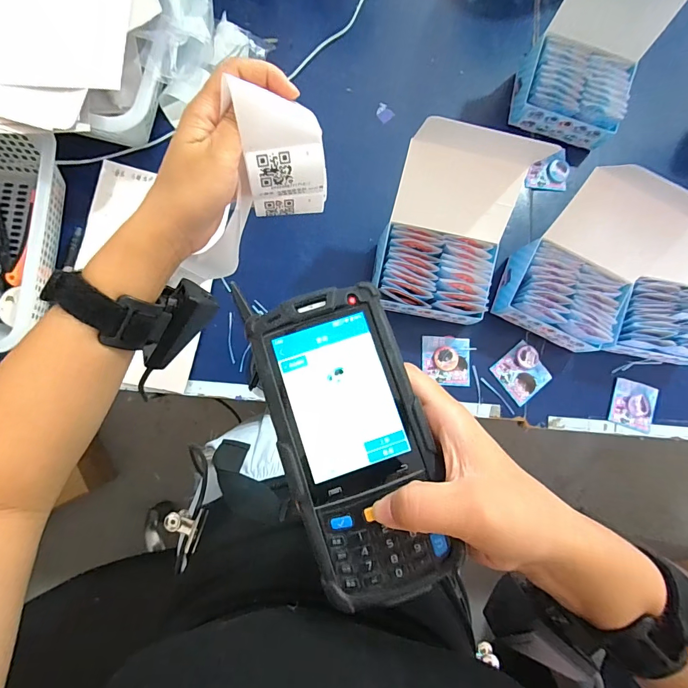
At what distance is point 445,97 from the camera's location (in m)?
0.602

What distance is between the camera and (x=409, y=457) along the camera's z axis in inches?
7.58

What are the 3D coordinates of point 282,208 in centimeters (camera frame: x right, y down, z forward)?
(-4.6, -10.2, 29.2)

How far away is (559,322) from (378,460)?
422 millimetres

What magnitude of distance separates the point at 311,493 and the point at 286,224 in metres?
0.435

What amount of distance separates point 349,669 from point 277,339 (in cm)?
15.3

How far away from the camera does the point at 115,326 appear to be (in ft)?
0.792

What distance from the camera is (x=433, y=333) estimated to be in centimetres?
55.2

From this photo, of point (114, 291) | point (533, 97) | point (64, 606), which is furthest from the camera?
point (64, 606)

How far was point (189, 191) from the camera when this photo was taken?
23.0 cm

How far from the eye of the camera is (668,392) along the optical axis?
589 mm

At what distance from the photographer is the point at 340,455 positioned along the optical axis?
0.634ft

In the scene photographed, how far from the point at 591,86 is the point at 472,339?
0.395 m

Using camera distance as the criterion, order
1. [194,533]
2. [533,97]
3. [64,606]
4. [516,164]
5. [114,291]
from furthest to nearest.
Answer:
[64,606], [533,97], [516,164], [194,533], [114,291]

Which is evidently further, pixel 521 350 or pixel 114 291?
pixel 521 350

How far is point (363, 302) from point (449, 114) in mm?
542

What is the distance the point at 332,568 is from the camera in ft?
0.593

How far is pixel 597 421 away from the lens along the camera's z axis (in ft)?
1.882

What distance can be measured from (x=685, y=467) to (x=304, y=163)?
1654mm

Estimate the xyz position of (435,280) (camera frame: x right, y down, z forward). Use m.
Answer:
(0.115, -0.081, 0.495)

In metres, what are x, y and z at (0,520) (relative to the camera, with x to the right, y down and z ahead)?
(-0.188, 0.097, 0.214)

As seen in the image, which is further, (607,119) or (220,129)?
(607,119)

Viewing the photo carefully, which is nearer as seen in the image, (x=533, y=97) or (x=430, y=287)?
(x=430, y=287)
